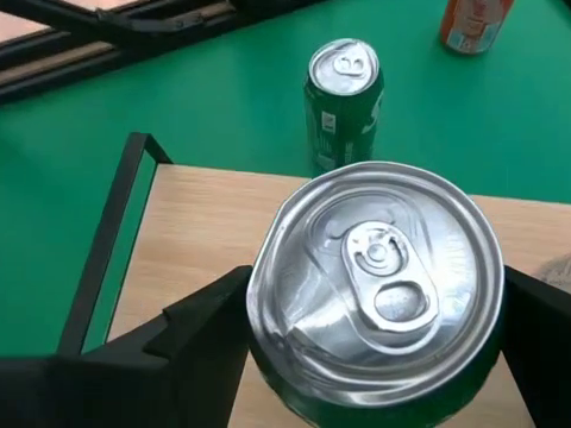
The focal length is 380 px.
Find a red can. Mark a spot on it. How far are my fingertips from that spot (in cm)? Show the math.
Where the fingertips would meet: pixel (369, 281), depth ~ 10.9 cm
Red can: pixel (479, 27), depth ~ 40.4 cm
Forward = object depth - fingertip depth = 40.4 - 10.9 = 29.5 cm
Right of the fingertips ~ 14.7 cm
Down from the fingertips ~ -21.9 cm
Distance = sqrt(forward**2 + right**2 + down**2) = sqrt(29.5**2 + 14.7**2 + (-21.9)**2) = 39.6 cm
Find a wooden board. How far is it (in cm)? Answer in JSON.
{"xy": [209, 208], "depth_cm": 23.1}
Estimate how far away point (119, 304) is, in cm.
21.0
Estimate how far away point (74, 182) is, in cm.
39.6
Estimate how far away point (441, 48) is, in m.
0.453
